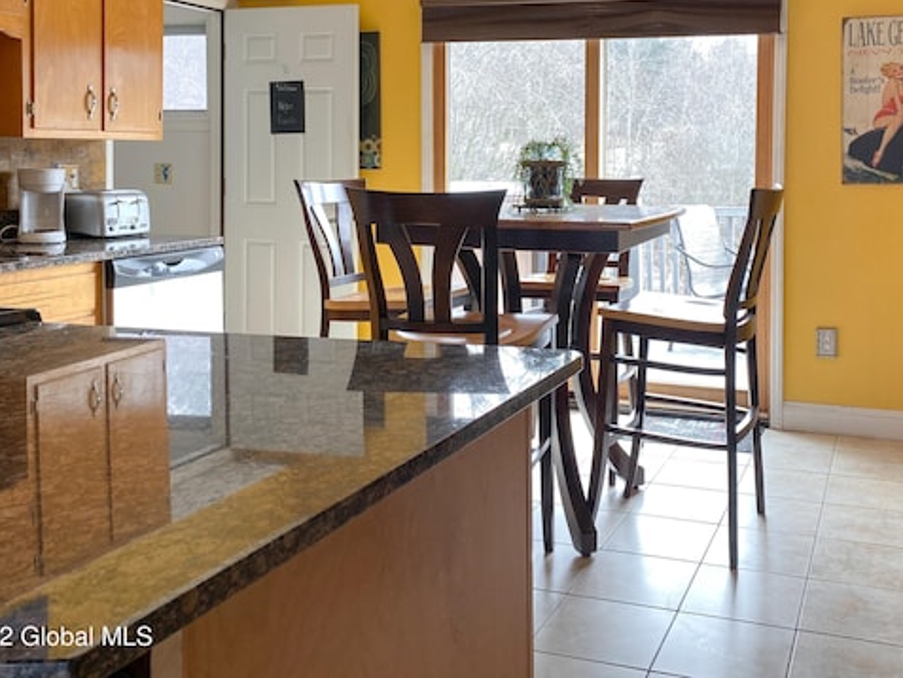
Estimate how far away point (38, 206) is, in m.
4.066
